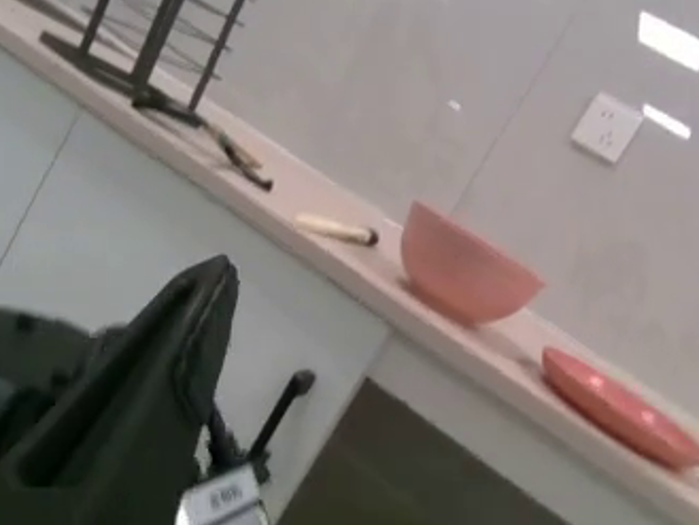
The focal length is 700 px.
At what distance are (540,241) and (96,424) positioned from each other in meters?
1.080

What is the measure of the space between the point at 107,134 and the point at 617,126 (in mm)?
753

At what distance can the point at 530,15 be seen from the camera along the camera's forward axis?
1154 millimetres

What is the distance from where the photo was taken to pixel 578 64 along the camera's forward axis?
1.111 meters

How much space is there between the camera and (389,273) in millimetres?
653

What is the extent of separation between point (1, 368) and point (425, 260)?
42.1 centimetres

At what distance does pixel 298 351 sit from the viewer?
23.91 inches

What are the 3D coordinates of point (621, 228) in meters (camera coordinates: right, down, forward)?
(0.429, -0.055, 1.058)

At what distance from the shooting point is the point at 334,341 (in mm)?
593

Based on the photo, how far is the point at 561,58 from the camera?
1124 mm

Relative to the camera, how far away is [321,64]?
1.318 metres

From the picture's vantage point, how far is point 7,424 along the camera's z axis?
0.715 feet

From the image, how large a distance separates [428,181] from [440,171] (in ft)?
0.094

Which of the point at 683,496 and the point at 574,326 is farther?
the point at 574,326

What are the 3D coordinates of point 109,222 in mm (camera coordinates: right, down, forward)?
(-222, -37, 705)

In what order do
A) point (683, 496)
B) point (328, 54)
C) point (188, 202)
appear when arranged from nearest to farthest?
1. point (683, 496)
2. point (188, 202)
3. point (328, 54)

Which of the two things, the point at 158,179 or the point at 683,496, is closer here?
the point at 683,496

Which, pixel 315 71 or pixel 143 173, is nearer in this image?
pixel 143 173

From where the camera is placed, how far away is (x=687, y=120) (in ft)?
3.378

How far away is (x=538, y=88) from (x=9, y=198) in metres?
0.782

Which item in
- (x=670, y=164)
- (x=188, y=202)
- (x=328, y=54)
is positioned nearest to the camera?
(x=188, y=202)

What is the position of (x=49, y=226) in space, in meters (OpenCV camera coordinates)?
(-0.287, -0.034, 0.736)

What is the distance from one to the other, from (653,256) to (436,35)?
0.534 m
